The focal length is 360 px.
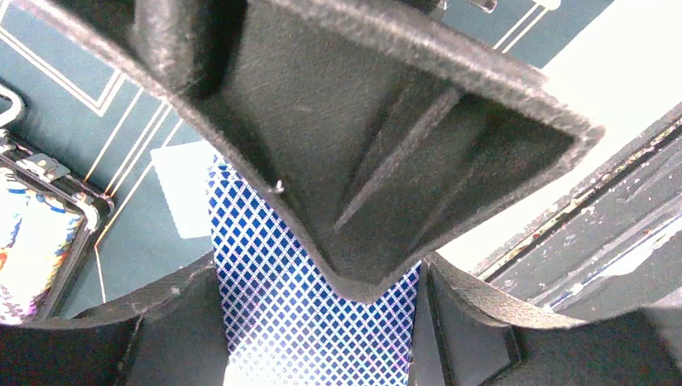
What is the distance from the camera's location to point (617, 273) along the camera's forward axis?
1.066 feet

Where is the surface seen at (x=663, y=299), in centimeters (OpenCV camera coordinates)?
(30.4, 10.0, 33.1)

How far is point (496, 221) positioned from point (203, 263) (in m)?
0.275

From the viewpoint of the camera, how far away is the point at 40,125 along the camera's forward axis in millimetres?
319

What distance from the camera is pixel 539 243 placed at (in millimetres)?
326

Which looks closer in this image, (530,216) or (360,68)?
(360,68)

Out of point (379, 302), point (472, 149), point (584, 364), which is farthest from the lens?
point (379, 302)

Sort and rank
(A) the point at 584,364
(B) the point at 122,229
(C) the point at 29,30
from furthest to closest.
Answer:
(B) the point at 122,229, (C) the point at 29,30, (A) the point at 584,364

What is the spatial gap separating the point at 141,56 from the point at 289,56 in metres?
0.019

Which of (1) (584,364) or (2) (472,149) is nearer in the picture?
(1) (584,364)

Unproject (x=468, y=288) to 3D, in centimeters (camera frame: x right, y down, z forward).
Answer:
(3.1, 2.4, 8.7)

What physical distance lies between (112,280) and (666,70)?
53.0 centimetres

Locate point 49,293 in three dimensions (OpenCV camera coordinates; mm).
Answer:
(-287, 99, 348)

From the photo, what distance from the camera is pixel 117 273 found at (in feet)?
1.213

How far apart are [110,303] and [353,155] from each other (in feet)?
0.219

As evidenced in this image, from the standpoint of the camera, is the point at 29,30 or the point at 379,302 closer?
the point at 379,302

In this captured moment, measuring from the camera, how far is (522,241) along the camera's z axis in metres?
0.326

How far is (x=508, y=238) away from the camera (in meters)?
0.326

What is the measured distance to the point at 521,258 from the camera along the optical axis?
13.08 inches

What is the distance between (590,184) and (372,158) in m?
0.319

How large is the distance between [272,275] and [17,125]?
1.145 feet

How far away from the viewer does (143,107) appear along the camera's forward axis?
0.306 metres

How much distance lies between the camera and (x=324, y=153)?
0.063 m
